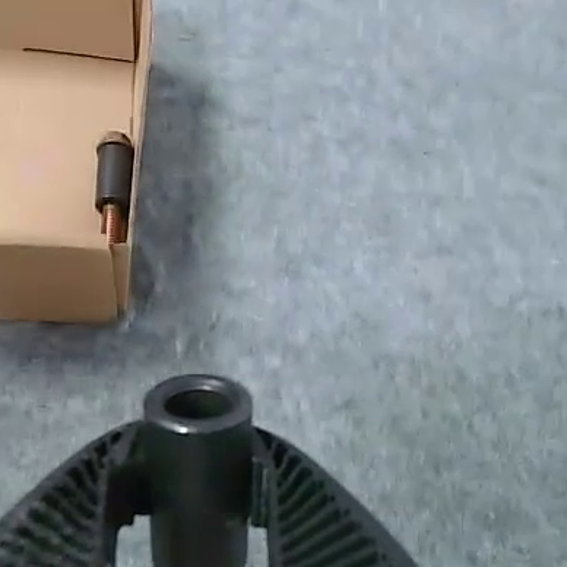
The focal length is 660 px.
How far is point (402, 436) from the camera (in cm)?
31.3
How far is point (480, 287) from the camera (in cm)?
35.3
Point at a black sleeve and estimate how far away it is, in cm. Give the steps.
Pixel: (198, 503)
Endpoints: (149, 482), (252, 482)
Size in the image = 252 − 149 = 103 px
True size ≈ 1.9 cm
Distance = focal length × true size / size in the image = 660 × 1.9 / 103 = 12.2 cm
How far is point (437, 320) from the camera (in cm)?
34.1
